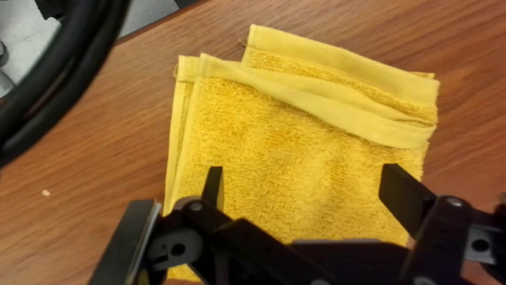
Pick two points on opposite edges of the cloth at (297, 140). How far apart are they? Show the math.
Actual size ≈ 18.8 cm
Edges: (172, 110), (421, 170)
Size in pixels = √((421 − 172)² + (170 − 110)²) = 256 px
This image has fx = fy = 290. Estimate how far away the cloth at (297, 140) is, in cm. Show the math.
Distance = focal length × actual size / size in pixels = 290 × 18.8 / 256 = 21.3 cm
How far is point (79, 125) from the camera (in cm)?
21.1
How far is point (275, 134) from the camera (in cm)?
21.0
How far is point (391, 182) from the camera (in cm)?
15.1
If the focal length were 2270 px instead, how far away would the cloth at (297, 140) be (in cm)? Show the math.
Distance = focal length × actual size / size in pixels = 2270 × 18.8 / 256 = 166.7 cm
